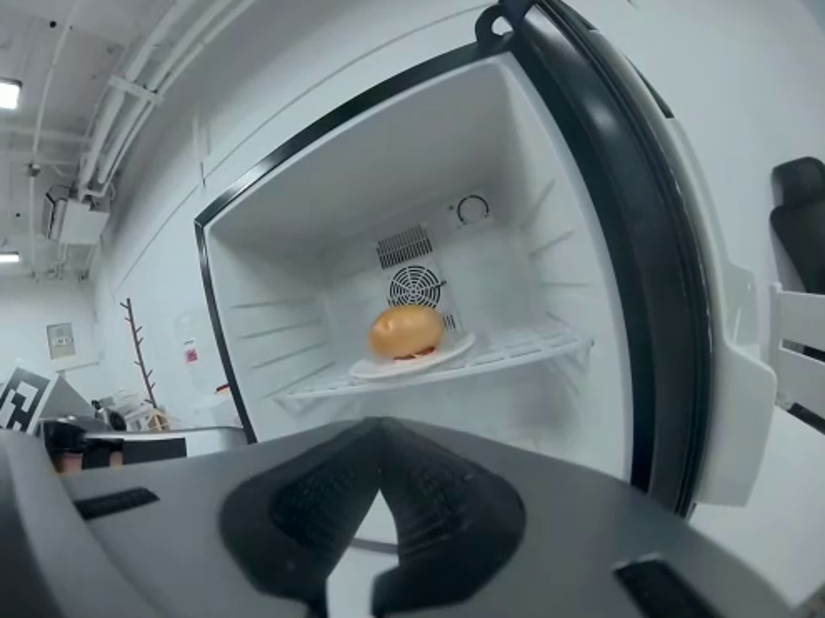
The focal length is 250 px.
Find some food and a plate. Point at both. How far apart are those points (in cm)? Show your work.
Food: at (410, 332), depth ≈ 27.8 cm
Plate: at (365, 370), depth ≈ 27.5 cm
Difference across the image ≈ 6.6 cm
Depth difference = 27.8 - 27.5 = 0.3 cm
Straight-line distance = √(difference across the image² + depth difference²) = √(6.6² + 0.3²) = 6.6 cm
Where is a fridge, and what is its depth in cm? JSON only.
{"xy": [517, 185], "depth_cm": 25.1}
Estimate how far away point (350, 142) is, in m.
0.215
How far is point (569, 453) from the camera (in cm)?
24.5
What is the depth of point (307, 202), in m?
0.301
